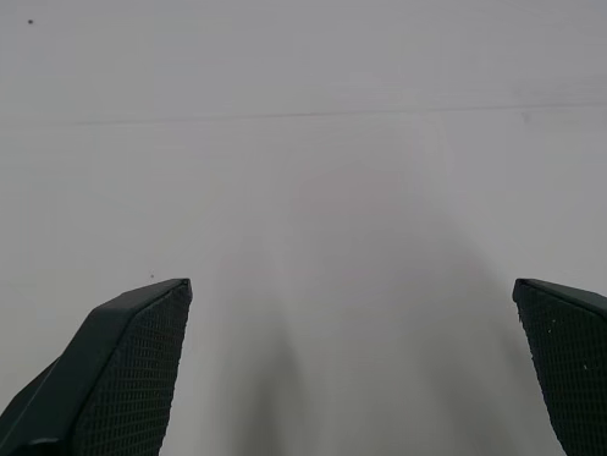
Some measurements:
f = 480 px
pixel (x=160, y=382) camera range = 82 mm
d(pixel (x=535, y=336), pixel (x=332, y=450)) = 63 mm
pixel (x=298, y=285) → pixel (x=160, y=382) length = 88 mm
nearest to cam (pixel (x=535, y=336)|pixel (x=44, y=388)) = Pixel (x=44, y=388)
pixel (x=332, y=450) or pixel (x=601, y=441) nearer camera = Pixel (x=601, y=441)
